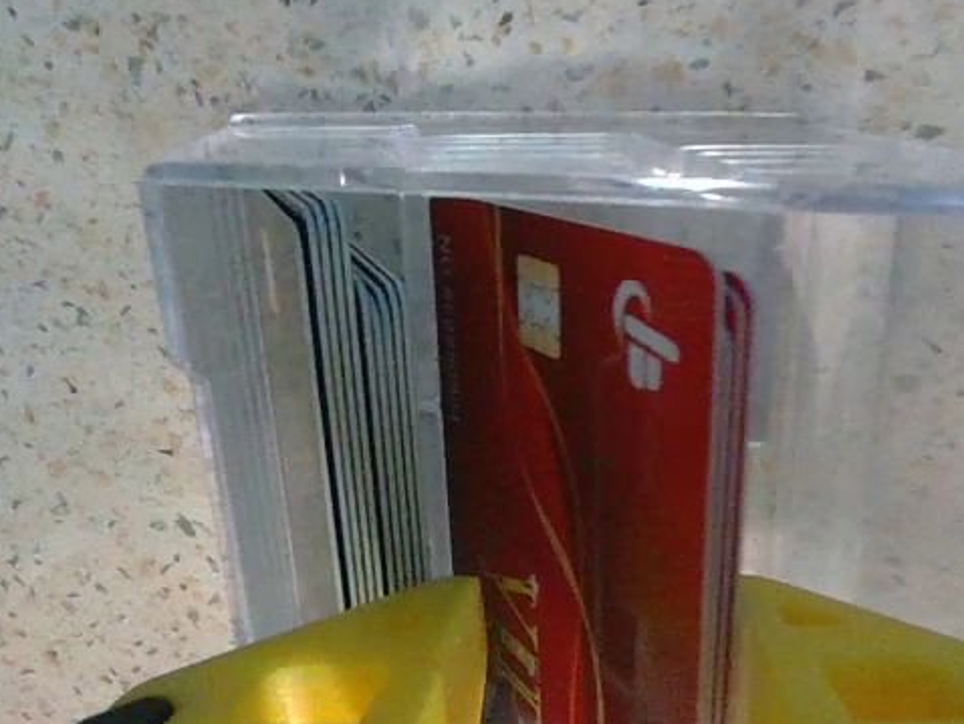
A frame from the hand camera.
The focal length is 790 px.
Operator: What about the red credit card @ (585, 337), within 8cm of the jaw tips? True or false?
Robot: True.
